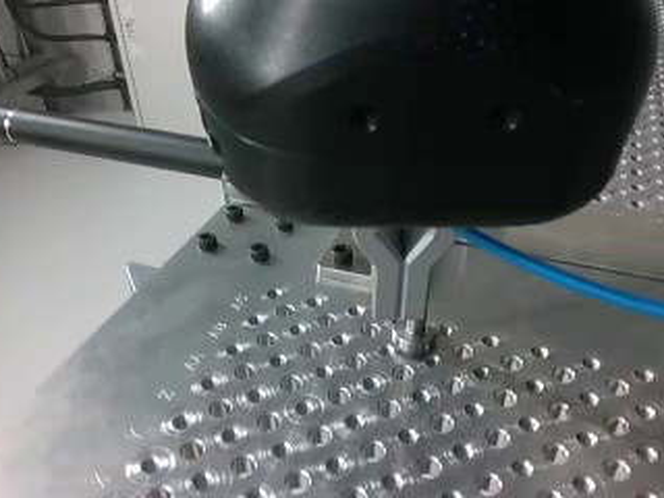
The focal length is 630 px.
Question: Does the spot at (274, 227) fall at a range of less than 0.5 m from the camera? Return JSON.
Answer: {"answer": true}

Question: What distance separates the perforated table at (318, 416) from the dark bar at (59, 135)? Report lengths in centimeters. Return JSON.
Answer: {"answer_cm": 39.3}

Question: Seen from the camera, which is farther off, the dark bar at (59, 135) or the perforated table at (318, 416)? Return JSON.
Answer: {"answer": "dark bar"}

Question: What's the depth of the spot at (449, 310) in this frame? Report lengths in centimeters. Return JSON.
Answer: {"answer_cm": 28.1}

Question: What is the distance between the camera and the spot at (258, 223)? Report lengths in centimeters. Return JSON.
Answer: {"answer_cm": 34.5}

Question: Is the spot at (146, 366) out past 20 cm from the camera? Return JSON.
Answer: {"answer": true}

